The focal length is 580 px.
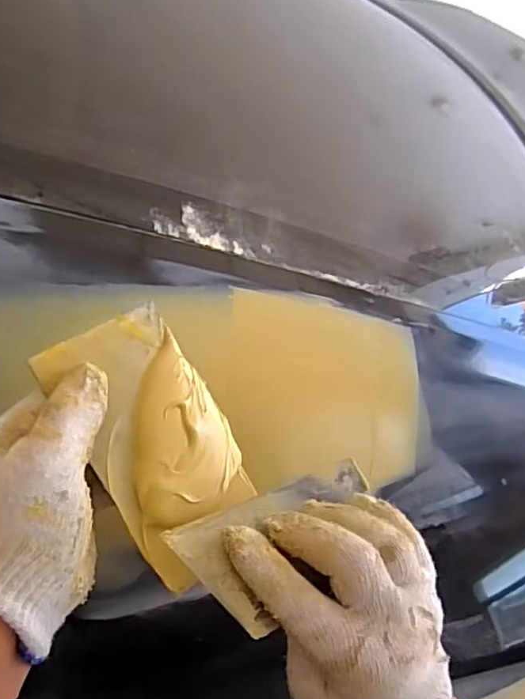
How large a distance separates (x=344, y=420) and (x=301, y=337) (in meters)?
0.079

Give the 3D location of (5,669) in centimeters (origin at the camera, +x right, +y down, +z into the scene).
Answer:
(-12.9, 16.0, 26.3)

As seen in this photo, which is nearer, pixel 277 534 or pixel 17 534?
pixel 17 534

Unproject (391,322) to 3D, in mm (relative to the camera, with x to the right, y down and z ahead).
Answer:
(110, -15, 513)

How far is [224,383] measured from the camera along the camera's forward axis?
0.458 meters

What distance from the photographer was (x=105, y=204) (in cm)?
47.3

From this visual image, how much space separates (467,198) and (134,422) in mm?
2212

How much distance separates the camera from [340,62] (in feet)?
7.559

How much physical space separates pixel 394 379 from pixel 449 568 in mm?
197

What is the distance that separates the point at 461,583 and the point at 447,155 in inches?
78.93

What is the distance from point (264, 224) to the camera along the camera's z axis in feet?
1.753

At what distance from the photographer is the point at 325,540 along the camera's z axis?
0.957ft

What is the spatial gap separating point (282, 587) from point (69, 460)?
0.416ft

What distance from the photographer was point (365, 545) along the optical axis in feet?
0.953

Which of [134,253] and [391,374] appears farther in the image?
[391,374]

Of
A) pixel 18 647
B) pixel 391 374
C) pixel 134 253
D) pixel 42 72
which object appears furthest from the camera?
pixel 42 72

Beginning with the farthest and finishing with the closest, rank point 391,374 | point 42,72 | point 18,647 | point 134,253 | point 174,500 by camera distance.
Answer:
point 42,72
point 391,374
point 134,253
point 174,500
point 18,647

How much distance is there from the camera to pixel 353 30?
87.49 inches

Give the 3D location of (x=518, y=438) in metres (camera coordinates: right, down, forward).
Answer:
(0.244, 0.091, 0.549)

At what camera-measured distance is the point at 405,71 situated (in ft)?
7.278

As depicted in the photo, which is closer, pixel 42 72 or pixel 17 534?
pixel 17 534

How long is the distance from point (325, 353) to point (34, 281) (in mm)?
223

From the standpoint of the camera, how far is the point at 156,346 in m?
0.362
